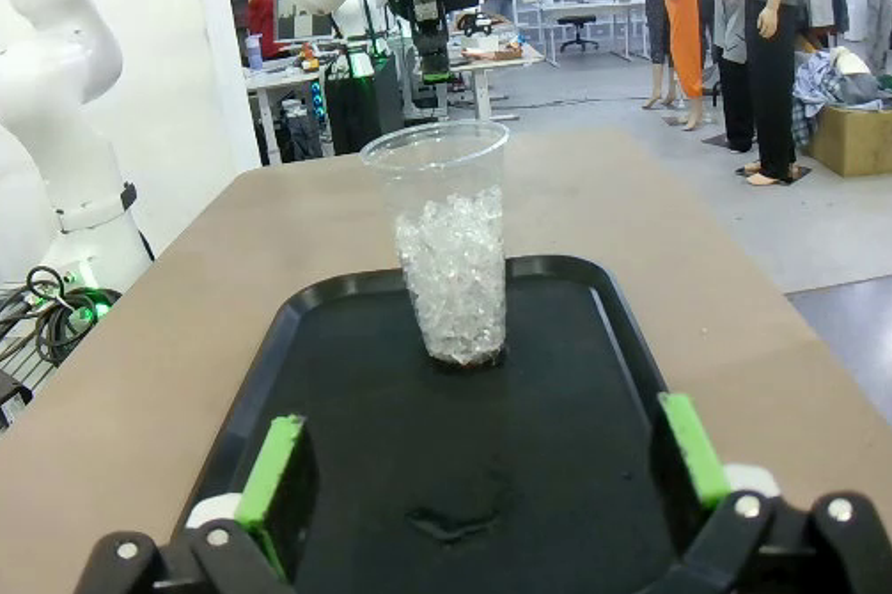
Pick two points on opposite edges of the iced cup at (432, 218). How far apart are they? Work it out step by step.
True span ≈ 14.5 cm
Edge pixels: (430, 353), (434, 124)
Apparent span = √((434 - 430)² + (353 - 124)²) = 229 px
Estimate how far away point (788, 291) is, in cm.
199.9
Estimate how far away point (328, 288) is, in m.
0.524
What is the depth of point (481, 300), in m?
0.390
